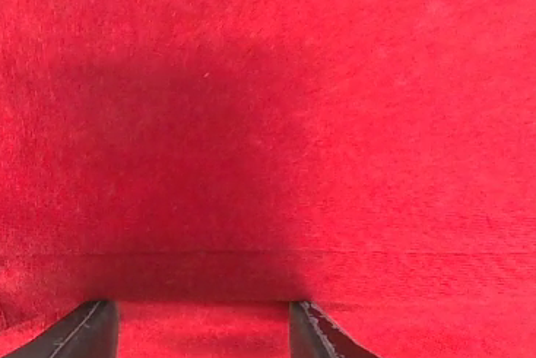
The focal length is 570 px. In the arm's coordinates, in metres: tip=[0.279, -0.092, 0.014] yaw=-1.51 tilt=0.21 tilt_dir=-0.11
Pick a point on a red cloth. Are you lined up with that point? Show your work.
Red cloth: pixel (380, 89)
Where the gripper would land: (201, 306)
Gap right in the image ≈ 0.038 m
Gap up in the image ≈ 0.060 m
Image right, in the arm's axes = (cos(yaw), sin(yaw)) = (cos(-1.51), sin(-1.51)) = (0.061, -0.998)
Image up, in the arm's axes = (-sin(yaw), cos(yaw)) = (0.998, 0.061)
Move = gap right · image right + gap up · image up = 0.038 · (0.061, -0.998) + 0.060 · (0.998, 0.061) = (0.062, -0.034) m
Target = tip + move = (0.279, -0.092) + (0.062, -0.034) = (0.341, -0.126) m
Distance to move = √(0.062² + (-0.034)²) = 0.071 m
Lined up (within 0.02 m)? 0.071 ≥ 0.02, so no
